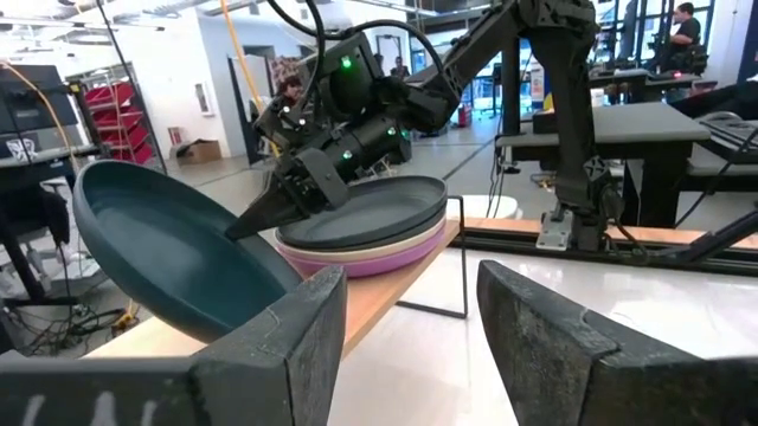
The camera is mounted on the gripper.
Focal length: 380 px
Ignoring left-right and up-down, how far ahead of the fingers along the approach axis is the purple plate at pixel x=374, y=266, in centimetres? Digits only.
23.3
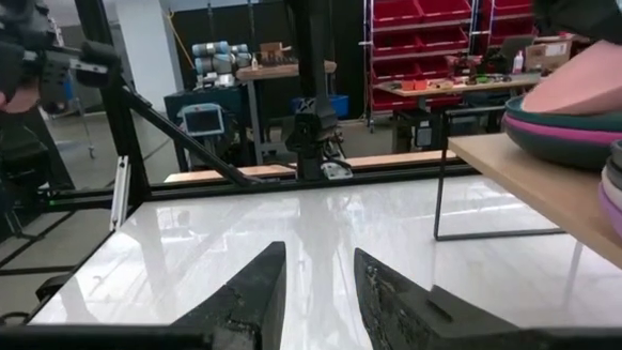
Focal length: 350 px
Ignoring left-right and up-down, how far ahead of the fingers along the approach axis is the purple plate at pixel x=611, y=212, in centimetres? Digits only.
8.3
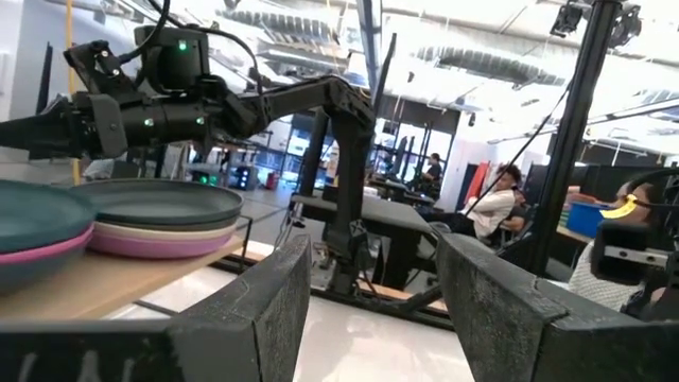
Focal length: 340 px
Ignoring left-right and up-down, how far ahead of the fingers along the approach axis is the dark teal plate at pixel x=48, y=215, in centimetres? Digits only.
17.1
